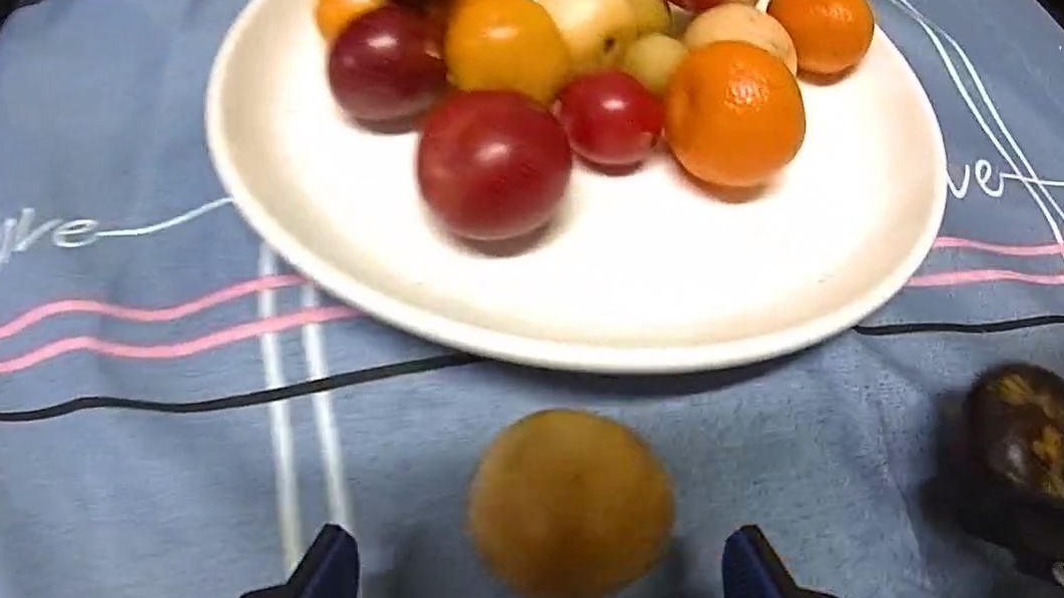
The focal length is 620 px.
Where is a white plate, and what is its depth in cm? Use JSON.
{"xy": [651, 275], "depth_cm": 17.1}
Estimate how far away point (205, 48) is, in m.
0.21
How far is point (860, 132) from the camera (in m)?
0.20
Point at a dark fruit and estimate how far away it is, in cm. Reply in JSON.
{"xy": [385, 63], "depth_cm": 16.1}
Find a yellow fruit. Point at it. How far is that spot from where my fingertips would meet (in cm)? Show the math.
Where the fingertips would meet: at (536, 530), depth ~ 13.1 cm
Yellow fruit: at (574, 506), depth ~ 12.1 cm
Forward = object depth - fingertip depth = 12.1 - 13.1 = -1.0 cm
Right of the fingertips ~ 0.8 cm
Down from the fingertips ~ -0.8 cm
Straight-line distance = sqrt(forward**2 + right**2 + down**2) = sqrt((-1.0)**2 + 0.8**2 + (-0.8)**2) = 1.5 cm
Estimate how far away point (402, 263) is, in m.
0.16
